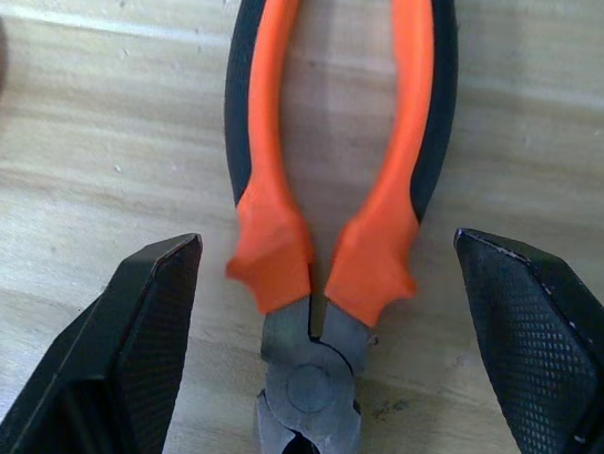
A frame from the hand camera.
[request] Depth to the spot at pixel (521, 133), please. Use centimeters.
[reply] 11.5
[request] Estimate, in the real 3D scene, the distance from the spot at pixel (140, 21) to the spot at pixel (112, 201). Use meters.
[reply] 0.055
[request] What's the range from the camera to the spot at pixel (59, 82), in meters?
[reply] 0.125
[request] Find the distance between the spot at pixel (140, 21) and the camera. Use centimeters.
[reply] 12.6
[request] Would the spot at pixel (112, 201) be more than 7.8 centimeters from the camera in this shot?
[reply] yes
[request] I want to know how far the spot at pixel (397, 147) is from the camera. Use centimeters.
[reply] 9.8
